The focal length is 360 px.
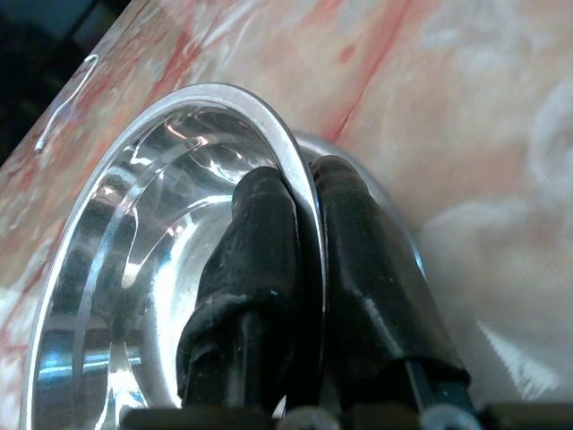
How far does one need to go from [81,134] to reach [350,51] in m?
0.414

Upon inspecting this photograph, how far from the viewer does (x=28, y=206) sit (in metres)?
0.469

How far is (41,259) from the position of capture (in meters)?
0.351

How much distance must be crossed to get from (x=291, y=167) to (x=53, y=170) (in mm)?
512

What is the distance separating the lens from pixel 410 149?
0.154 metres

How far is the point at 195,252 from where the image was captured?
6.57 inches

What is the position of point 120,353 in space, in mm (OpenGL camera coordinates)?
(-74, -66, -165)

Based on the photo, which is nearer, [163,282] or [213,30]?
[163,282]

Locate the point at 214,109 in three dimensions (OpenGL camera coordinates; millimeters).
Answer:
(-22, 32, -116)

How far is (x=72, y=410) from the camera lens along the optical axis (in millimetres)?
148

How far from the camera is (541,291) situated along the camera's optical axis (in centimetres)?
10.1

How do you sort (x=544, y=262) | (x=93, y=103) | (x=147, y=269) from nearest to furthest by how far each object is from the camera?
(x=544, y=262), (x=147, y=269), (x=93, y=103)

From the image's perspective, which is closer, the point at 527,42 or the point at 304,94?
the point at 527,42

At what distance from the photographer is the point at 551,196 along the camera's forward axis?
0.111 m

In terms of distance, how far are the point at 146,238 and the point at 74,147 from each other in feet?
1.234

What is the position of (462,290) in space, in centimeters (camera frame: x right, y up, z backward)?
(5.7, -2.6, -11.4)

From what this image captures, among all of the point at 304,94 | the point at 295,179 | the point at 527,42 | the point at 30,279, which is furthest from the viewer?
the point at 30,279

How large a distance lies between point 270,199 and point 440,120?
4.46 inches

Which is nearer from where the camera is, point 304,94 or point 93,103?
point 304,94

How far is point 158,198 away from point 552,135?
15.8cm

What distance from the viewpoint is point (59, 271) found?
0.543 ft

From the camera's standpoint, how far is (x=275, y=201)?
6.9cm

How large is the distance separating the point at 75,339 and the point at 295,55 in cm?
20.8
